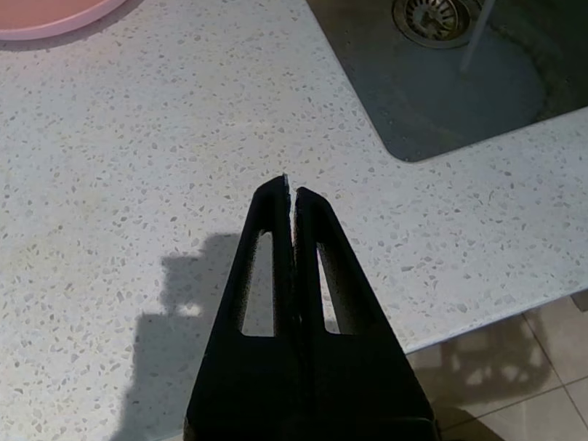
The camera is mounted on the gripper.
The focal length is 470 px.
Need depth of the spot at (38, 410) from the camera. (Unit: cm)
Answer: ~23.3 cm
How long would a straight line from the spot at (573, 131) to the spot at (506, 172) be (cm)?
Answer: ~5.6 cm
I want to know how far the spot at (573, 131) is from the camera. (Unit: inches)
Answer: ~12.5 in
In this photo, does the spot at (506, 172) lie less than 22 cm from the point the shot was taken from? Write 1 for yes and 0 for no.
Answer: 0
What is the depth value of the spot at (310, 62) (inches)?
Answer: ~13.0 in
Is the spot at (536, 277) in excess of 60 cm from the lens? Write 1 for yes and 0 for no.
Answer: 0
